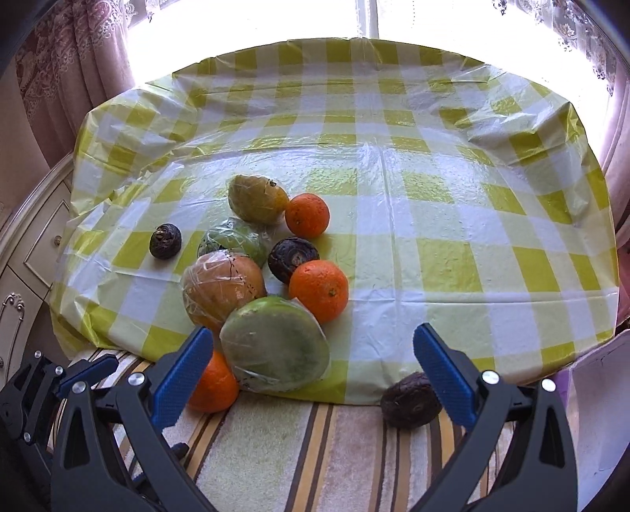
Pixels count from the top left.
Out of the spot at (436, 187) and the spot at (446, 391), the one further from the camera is the spot at (436, 187).
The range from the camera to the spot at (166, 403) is 6.1 centimetres.
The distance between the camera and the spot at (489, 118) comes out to 30.0 centimetres.
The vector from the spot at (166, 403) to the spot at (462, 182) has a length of 34.4 centimetres.
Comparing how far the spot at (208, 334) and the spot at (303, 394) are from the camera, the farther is the spot at (303, 394).
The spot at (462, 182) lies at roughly 25.8 centimetres from the camera.
